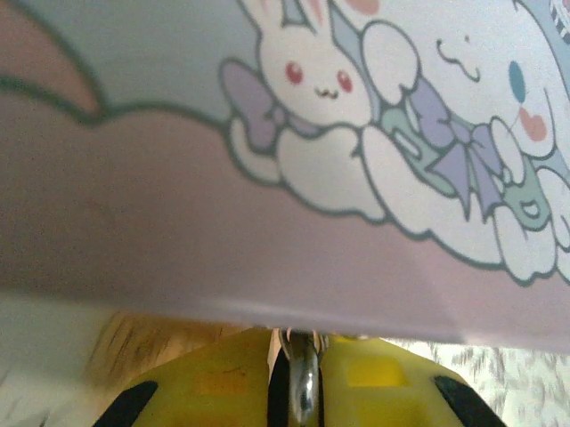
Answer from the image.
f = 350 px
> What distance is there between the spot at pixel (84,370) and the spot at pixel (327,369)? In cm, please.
Roughly 6 centimetres in a straight line.
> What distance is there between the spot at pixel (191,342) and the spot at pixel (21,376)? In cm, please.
Roughly 4 centimetres in a straight line.
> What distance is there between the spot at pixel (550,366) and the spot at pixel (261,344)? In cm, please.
Roughly 20 centimetres in a straight line.
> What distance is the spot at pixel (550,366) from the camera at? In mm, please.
Around 193 millimetres.
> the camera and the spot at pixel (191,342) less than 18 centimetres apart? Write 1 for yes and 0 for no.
1
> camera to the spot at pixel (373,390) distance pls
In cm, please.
About 6 centimetres.
